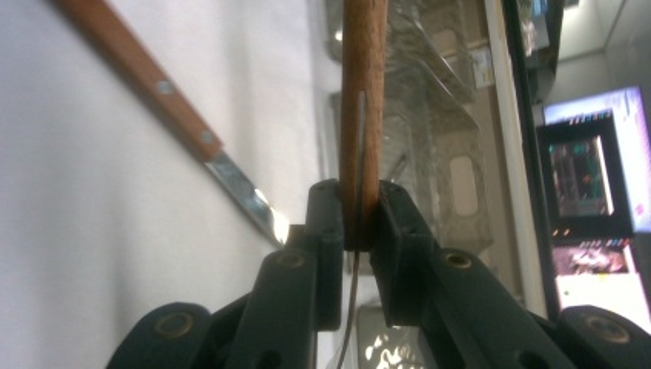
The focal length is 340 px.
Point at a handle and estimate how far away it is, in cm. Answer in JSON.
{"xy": [143, 79], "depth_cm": 13.1}
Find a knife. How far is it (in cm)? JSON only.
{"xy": [123, 43], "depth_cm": 12.5}
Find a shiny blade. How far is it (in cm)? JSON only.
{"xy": [269, 220], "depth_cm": 19.5}
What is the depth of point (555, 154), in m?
1.61
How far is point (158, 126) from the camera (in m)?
0.15
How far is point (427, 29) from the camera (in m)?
0.49
